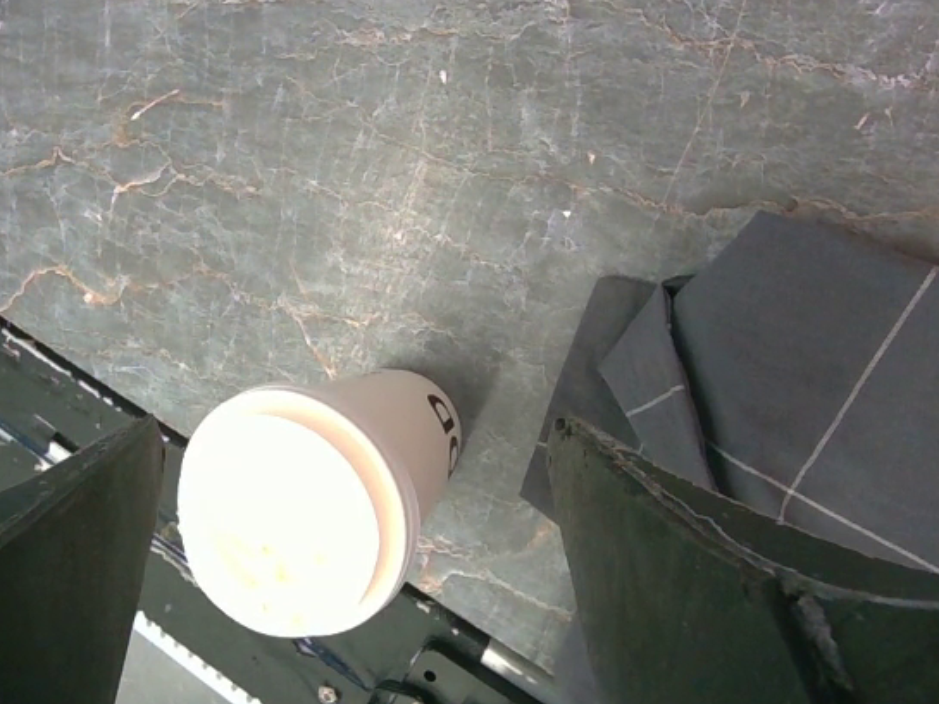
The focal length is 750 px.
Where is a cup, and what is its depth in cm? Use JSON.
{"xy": [317, 463], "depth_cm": 24.0}
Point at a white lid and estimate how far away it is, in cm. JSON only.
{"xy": [276, 512], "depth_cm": 25.2}
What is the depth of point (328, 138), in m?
0.348
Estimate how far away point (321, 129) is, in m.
0.349
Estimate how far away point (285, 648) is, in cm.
40.6
